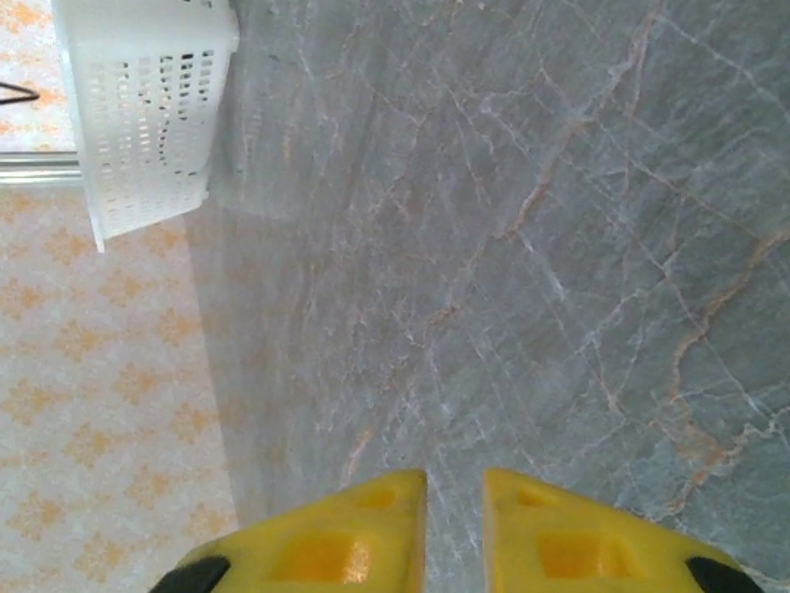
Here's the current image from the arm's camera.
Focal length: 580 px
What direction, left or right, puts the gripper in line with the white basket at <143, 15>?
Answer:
Left.
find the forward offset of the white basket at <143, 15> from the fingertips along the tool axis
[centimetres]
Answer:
31.5cm.
